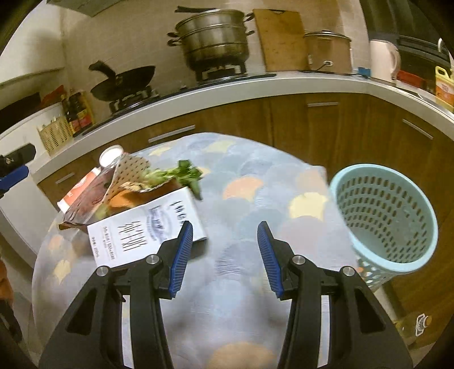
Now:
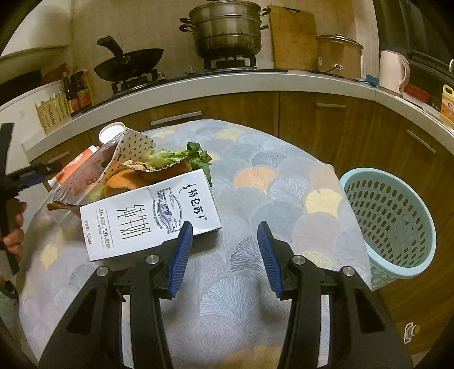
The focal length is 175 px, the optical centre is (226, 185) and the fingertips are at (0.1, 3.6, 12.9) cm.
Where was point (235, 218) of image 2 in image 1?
[222, 227]
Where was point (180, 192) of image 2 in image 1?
[169, 208]
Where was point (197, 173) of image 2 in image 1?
[182, 191]
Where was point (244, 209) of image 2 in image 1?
[230, 218]
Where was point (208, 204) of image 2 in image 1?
[193, 218]
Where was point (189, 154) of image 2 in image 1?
[180, 171]
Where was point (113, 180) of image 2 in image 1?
[115, 200]
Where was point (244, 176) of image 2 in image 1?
[232, 187]
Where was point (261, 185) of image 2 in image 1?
[248, 194]
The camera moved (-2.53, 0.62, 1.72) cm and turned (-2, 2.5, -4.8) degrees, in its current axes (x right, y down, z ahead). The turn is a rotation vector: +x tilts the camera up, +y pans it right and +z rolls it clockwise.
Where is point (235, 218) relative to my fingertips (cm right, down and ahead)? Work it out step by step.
Match in image 1: (222, 227)
Lens distortion: small
Without the rotation = (222, 227) rotated by (2, -2.5, 4.8) degrees = (211, 220)
Shift in x = 211 - 235 = -24 px
Pixels from centre = 211 - 226 = -15 px
Depth = (focal length × move right - pixels from centre × move ahead) / shift = (175 × (-2.53) - (-15) × 1.72) / (-24) = (-442.75 - (-25.8)) / (-24) = -416.95 / (-24) = 17.4 cm
Right of the camera = (x - centre x) × depth / focal length = (235 - 226) × 17.4 / 175 = 0.9 cm
Down from the camera = (y - centre y) × depth / focal length = (218 - 185) × 17.4 / 175 = 3.3 cm
From the fingertips = (right, down, depth) - fingertips = (0.9, 3.3, 17.4) - (0.1, 3.6, 12.9) = (0.8, -0.3, 4.5) cm
Would the fingertips close on that exact spot? no
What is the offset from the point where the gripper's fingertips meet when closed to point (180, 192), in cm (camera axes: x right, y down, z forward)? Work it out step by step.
Match in image 1: (169, 208)
Lens distortion: too large to triangulate
Depth ≈ 14.3 cm
Right of the camera = (x - centre x) × depth / focal length = (180 - 226) × 14.3 / 175 = -3.8 cm
Down from the camera = (y - centre y) × depth / focal length = (192 - 185) × 14.3 / 175 = 0.6 cm
From the fingertips = (right, down, depth) - fingertips = (-3.8, 0.6, 14.3) - (0.1, 3.6, 12.9) = (-3.9, -3.0, 1.4) cm
Would the fingertips close on that exact spot? no
